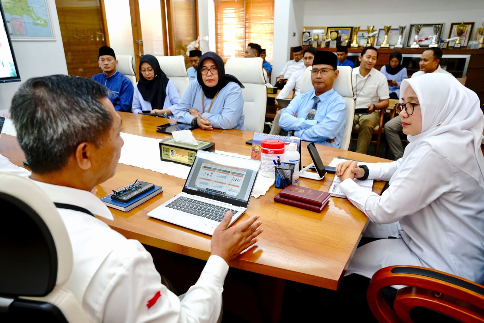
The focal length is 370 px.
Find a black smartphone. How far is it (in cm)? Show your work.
Location: (133, 192)
Edges: (115, 200), (153, 184)
Span in the image = sqrt((153 - 115)^2 + (200 - 184)^2) = 41 px
Physical span: about 15.9 cm
Depth = focal length * physical span / span in the image = 370 * 15.9 / 41 = 143.5 cm
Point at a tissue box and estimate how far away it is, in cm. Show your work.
Location: (182, 150)
Edges: (159, 152), (214, 148)
Span in the image = sqrt((214 - 159)^2 + (152 - 148)^2) = 55 px
Physical span: about 26.3 cm
Depth = focal length * physical span / span in the image = 370 * 26.3 / 55 = 176.9 cm
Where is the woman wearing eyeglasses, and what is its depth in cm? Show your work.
Location: (212, 97)
Edges: (211, 129), (212, 51)
Span in the image = sqrt((212 - 211)^2 + (129 - 51)^2) = 78 px
Physical span: about 56.6 cm
Depth = focal length * physical span / span in the image = 370 * 56.6 / 78 = 268.5 cm
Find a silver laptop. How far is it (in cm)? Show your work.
Location: (211, 192)
Edges: (166, 221), (257, 160)
Span in the image = sqrt((257 - 166)^2 + (221 - 160)^2) = 110 px
Physical span: about 40.3 cm
Depth = focal length * physical span / span in the image = 370 * 40.3 / 110 = 135.6 cm
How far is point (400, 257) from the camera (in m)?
1.359
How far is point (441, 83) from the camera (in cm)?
136.0
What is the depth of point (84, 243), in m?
0.804
